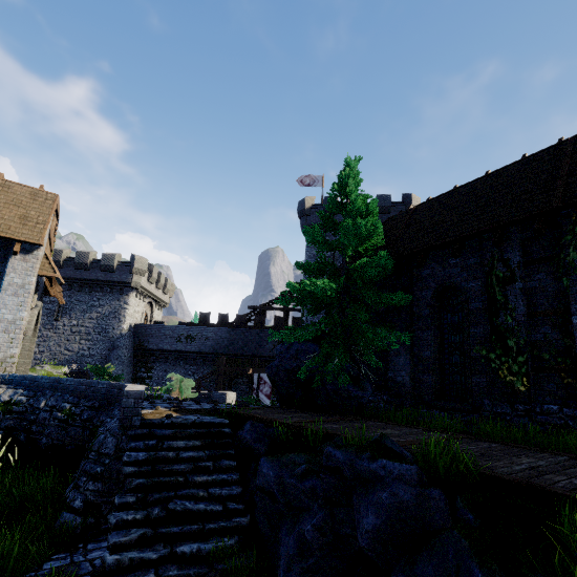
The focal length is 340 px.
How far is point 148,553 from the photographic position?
16.7 ft

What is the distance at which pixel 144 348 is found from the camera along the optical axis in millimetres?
34940

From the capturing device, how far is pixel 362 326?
10316mm

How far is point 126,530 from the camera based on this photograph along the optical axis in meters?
5.39

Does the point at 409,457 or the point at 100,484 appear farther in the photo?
the point at 100,484

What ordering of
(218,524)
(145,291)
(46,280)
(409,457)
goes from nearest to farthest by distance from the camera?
(409,457) → (218,524) → (46,280) → (145,291)

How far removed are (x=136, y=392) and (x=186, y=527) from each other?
3.14 m

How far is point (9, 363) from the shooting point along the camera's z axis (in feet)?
45.0

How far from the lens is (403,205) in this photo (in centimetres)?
3175

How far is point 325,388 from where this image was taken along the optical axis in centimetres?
1067

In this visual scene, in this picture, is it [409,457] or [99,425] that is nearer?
[409,457]

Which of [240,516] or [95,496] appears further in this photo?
[95,496]

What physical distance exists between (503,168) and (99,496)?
1542cm

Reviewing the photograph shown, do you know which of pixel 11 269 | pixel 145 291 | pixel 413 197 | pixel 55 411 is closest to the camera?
pixel 55 411

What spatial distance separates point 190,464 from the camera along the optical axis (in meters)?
6.91

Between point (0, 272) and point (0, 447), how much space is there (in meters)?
7.30

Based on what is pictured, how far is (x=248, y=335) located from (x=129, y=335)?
11973 mm

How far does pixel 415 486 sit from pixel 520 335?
7288 mm

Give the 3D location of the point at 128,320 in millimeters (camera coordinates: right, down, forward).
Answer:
(-16053, 3310, 34633)

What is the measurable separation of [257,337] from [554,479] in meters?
30.5

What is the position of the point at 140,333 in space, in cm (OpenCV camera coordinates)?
(-1532, 471, 3551)

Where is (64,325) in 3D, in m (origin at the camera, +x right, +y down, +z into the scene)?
(-21.89, 3.74, 33.96)

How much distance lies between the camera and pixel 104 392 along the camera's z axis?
10539 mm
